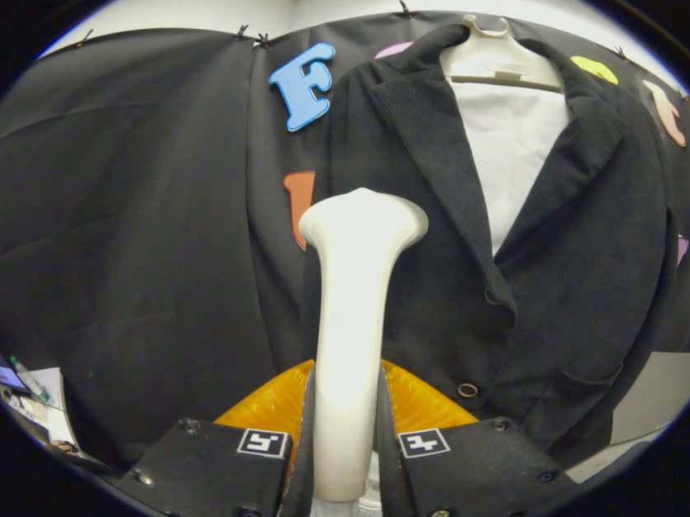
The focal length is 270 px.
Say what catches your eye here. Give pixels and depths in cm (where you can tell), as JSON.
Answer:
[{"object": "white form", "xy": [512, 153], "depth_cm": 17.9}, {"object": "pale hanger", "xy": [500, 55]}, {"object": "dark corduroy jacket", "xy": [559, 253], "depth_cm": 16.9}, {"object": "white garment steamer", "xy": [351, 319], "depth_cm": 12.4}]

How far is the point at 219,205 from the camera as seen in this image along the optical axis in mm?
773

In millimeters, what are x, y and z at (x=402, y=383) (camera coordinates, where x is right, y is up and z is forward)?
(27, -68, 110)

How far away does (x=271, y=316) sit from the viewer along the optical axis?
92.5 centimetres

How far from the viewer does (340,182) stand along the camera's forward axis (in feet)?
0.91

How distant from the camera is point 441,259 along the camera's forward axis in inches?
8.73

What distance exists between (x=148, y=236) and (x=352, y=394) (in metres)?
0.76

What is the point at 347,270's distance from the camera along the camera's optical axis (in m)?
0.14

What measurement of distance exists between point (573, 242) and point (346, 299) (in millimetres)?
197

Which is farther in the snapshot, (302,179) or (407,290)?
(302,179)

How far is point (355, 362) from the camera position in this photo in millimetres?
113

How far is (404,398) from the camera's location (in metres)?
0.10

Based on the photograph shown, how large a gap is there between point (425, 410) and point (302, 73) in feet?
3.20

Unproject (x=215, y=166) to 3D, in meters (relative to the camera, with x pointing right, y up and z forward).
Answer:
(-0.412, 0.333, 0.723)

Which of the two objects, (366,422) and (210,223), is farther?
(210,223)

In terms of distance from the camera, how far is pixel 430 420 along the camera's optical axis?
0.08 m

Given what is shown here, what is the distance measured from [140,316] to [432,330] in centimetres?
80.5
